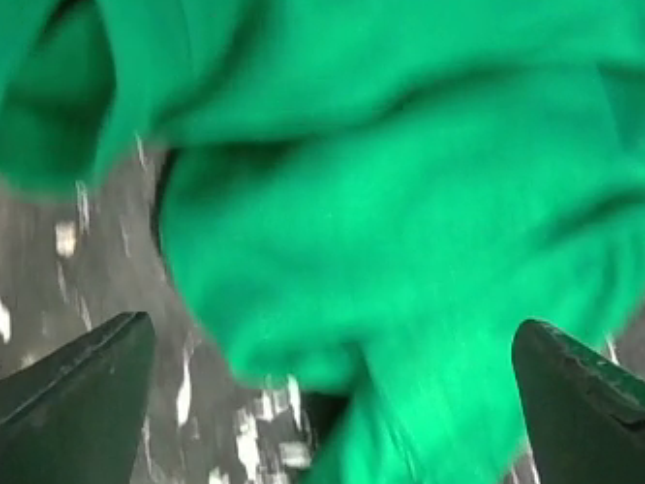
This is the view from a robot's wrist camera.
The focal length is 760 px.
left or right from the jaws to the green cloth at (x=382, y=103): right
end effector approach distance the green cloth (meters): 0.087
